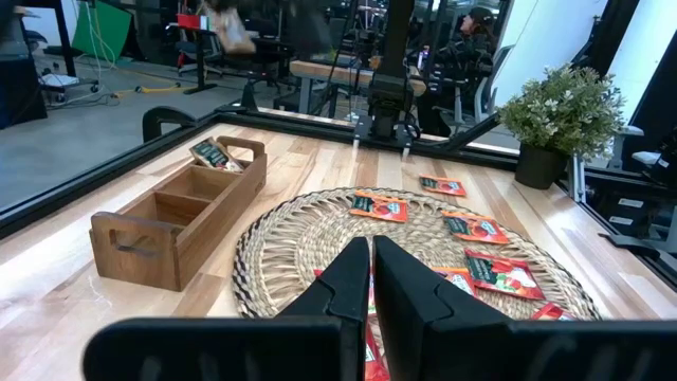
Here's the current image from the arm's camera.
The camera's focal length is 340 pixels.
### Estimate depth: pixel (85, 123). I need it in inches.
108 inches

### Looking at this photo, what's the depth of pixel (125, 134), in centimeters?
265 centimeters

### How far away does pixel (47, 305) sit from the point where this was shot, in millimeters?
303 millimeters

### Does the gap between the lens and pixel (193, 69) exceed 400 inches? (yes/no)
No

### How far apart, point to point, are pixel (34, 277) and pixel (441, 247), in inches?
18 inches

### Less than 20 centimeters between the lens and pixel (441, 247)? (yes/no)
No

